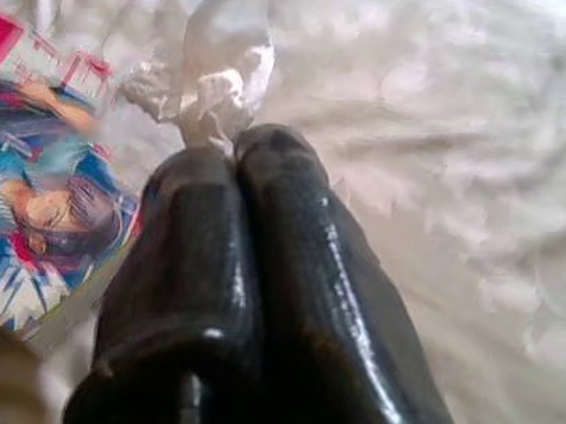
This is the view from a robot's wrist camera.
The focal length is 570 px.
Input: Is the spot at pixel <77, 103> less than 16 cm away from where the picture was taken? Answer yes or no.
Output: no
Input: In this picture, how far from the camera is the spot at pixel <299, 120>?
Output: 33.2 cm
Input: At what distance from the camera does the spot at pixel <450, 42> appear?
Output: 40.2 cm
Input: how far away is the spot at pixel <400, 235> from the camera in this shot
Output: 28.8 cm
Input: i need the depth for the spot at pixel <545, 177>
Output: 32.8 cm
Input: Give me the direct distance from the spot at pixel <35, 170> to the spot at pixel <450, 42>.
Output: 28.8 cm
